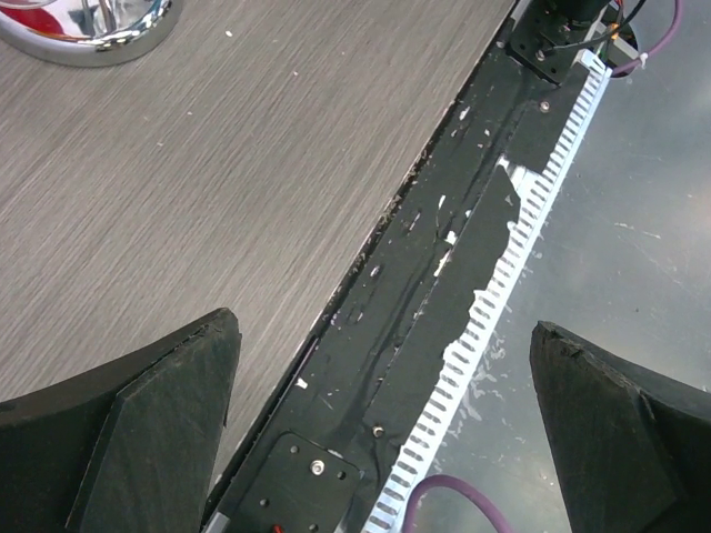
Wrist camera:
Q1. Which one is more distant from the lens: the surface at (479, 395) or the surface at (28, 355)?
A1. surface at (479, 395)

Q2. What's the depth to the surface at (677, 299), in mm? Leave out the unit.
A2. 464

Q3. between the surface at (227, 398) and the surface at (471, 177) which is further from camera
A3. surface at (471, 177)

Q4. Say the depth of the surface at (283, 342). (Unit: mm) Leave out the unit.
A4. 375

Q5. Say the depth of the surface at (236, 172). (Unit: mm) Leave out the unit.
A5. 391

